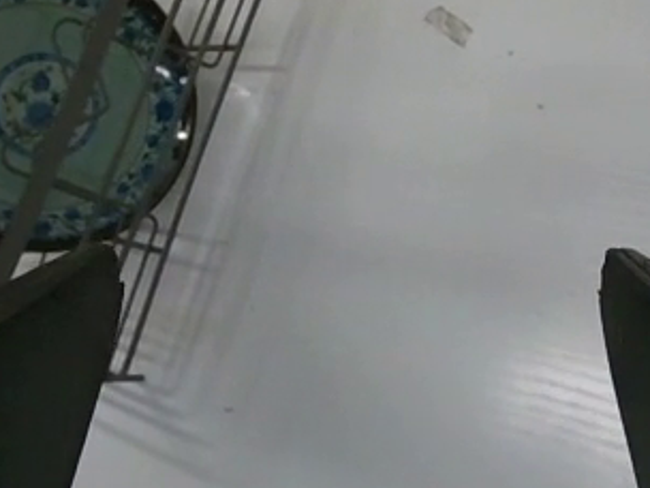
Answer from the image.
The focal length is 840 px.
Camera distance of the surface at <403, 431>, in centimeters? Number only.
32.8
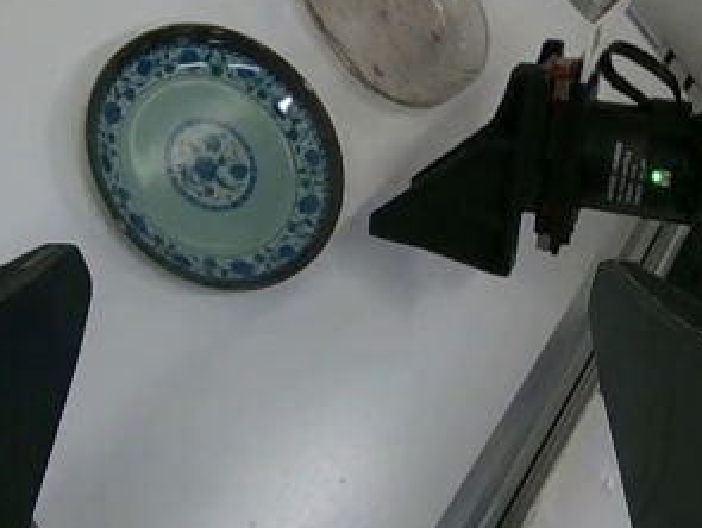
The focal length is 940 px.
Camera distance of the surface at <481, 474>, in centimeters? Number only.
55.8
